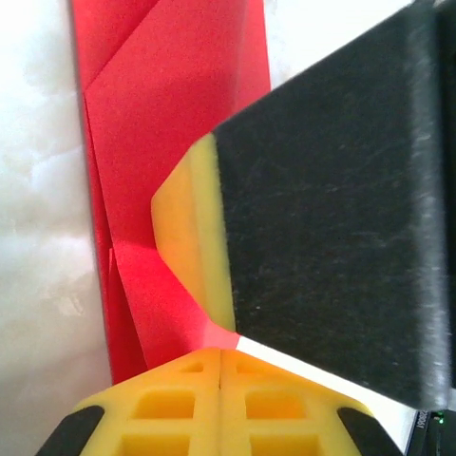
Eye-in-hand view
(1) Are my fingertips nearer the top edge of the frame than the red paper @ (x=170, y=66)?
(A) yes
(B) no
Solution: B
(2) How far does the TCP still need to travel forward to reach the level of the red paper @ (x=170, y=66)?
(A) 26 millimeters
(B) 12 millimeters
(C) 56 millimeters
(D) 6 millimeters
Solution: C
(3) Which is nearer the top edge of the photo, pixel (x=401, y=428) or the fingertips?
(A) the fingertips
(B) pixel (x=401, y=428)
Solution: A
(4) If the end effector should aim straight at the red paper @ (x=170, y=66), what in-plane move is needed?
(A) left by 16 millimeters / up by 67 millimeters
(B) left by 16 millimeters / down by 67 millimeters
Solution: A
